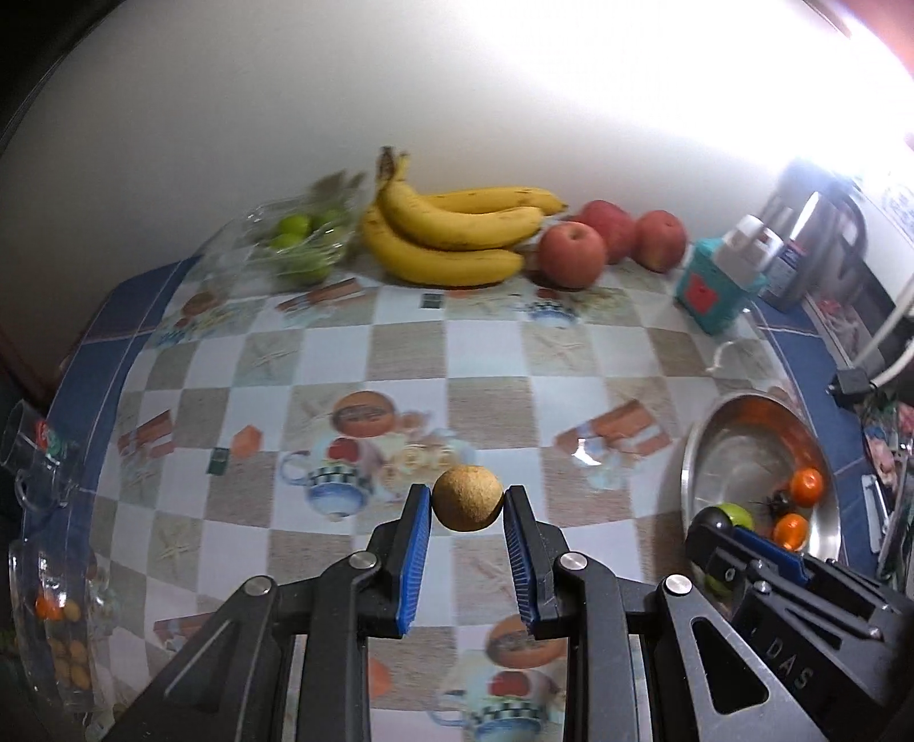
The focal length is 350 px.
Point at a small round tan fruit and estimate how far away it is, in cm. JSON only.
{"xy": [467, 498], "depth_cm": 11.2}
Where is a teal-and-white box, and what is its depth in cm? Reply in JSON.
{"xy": [720, 286], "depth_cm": 27.9}
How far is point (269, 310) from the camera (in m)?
0.32
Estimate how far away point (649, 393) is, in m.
0.28
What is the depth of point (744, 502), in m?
0.23
